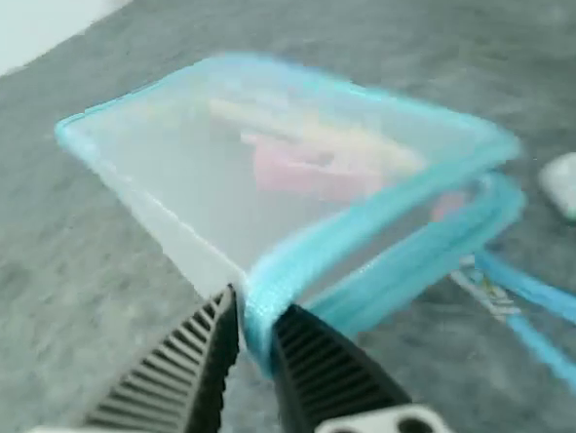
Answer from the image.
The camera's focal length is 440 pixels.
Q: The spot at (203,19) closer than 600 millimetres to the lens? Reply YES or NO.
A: YES
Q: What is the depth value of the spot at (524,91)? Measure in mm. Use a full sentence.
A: The picture puts the spot at (524,91) at a depth of 195 millimetres.
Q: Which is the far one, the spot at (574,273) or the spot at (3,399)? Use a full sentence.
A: Seen from the camera, of the spot at (574,273) and the spot at (3,399) the further one is the spot at (3,399).
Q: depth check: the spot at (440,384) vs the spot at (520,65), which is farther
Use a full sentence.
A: Depth comparison of the spot at (440,384) and the spot at (520,65): the farther is the spot at (520,65).
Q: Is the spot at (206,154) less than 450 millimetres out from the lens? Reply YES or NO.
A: YES
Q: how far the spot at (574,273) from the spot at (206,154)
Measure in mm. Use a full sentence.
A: Between the spot at (574,273) and the spot at (206,154), the distance is 160 millimetres.
